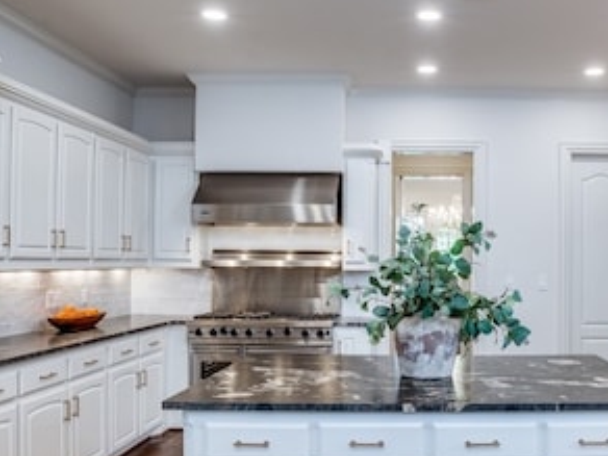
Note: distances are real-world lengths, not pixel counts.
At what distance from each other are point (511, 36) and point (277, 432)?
3.12 metres

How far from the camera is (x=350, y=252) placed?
5.40 metres

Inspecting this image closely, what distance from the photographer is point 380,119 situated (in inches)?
227

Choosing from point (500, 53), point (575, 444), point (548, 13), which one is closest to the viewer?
point (575, 444)

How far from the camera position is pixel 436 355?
259 cm

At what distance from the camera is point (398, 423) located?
2.33m

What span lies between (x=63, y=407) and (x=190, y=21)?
8.09 ft

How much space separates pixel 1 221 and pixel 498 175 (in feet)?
12.3

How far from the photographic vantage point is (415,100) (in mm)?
5717

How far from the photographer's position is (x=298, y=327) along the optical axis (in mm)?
5104

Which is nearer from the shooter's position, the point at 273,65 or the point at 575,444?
the point at 575,444

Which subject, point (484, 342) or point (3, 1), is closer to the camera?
point (3, 1)

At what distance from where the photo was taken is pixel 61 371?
3.97 meters

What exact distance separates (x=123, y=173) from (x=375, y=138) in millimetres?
2066

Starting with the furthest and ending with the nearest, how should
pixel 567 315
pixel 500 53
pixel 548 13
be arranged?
pixel 567 315 > pixel 500 53 > pixel 548 13

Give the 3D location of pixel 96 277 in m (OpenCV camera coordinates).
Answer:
(-1.57, 0.41, 5.50)

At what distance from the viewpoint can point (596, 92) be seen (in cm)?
542

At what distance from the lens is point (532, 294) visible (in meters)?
5.44

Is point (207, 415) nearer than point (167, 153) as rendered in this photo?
Yes

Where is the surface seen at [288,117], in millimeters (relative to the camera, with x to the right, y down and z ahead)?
(-89, -900, 5483)

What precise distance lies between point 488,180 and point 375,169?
1031 mm

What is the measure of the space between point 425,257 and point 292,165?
2.99 m

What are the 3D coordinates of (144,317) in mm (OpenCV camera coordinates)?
(-1274, 760, 5721)
